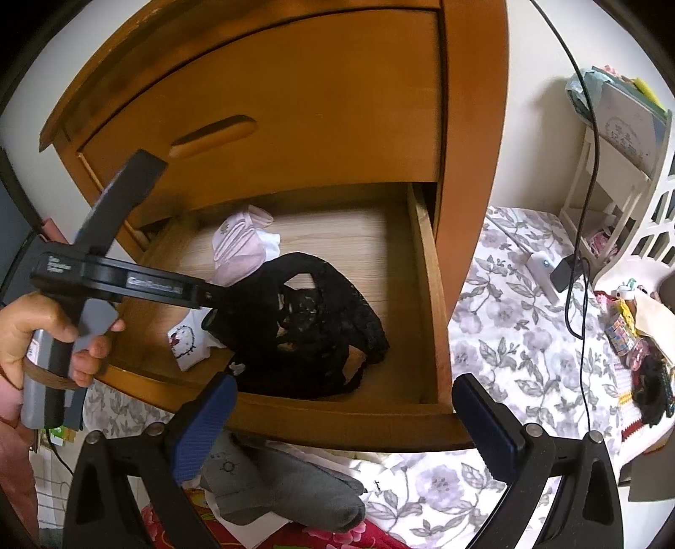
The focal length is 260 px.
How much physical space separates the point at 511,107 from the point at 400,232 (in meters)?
0.426

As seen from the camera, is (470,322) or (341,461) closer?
(341,461)

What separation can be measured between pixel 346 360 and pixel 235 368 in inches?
4.19

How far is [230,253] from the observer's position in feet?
0.962

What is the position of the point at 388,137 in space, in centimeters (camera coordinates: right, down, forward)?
(3.5, -12.0, 16.4)

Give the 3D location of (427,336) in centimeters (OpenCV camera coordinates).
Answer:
(6.6, 3.0, 19.1)

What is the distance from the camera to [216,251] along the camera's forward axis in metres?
0.304

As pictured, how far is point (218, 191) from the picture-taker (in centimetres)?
21.7

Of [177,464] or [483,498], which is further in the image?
[483,498]

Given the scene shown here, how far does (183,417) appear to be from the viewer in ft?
0.239

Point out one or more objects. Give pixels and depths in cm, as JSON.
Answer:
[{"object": "underwear", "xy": [312, 321], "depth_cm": 24.5}, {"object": "floral sheet", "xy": [527, 338], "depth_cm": 35.6}]

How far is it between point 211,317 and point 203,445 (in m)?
0.207

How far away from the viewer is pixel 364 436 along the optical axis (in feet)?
0.344

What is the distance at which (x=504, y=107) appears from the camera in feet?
0.381

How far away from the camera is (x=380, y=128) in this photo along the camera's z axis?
15.9 cm

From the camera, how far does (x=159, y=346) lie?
0.858 ft

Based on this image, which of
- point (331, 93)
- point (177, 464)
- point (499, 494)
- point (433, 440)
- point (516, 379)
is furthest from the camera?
point (516, 379)
